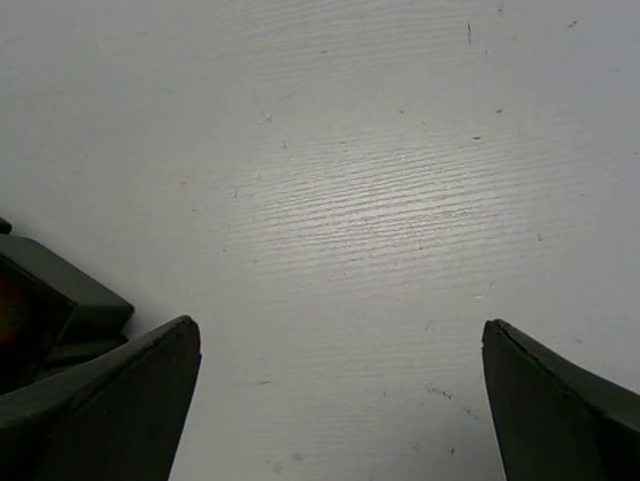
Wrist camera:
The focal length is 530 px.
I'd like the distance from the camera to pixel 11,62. 0.429 m
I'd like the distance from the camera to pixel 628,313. 0.295 m
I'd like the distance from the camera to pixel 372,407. 0.329 m
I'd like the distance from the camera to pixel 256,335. 0.354 m
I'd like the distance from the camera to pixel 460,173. 0.331 m
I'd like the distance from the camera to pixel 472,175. 0.329 m
